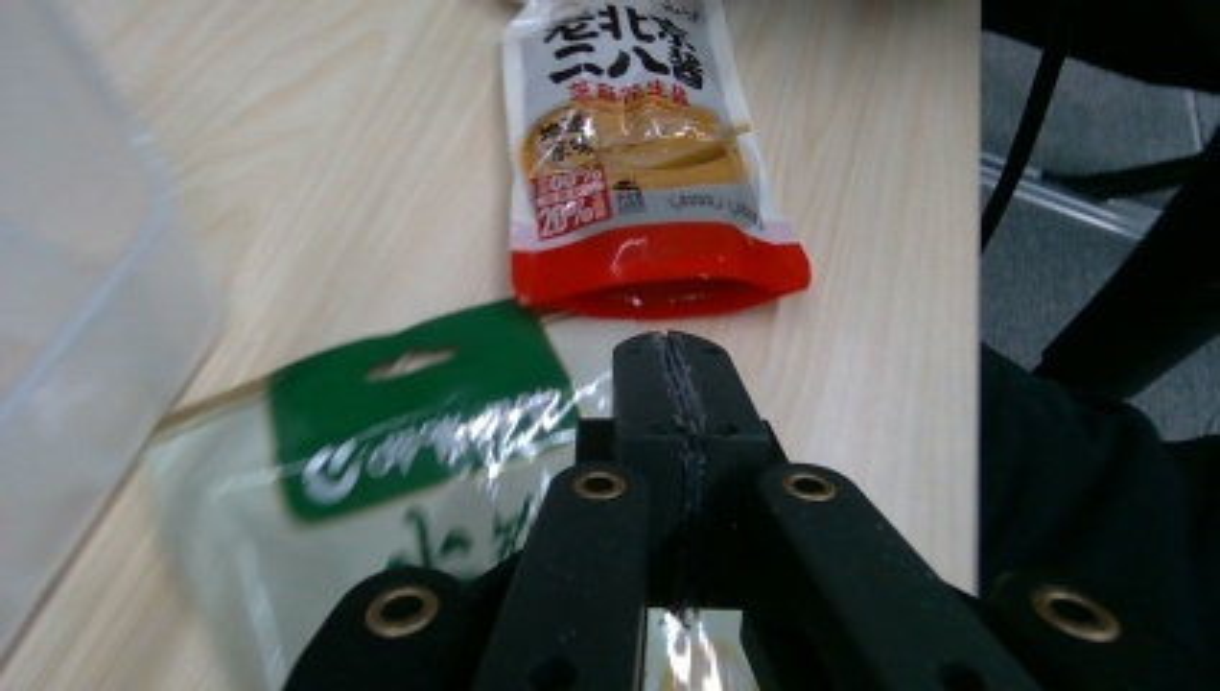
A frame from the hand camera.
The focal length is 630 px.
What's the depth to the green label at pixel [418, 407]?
Around 15.9 cm
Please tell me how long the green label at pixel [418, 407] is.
Around 7.2 cm
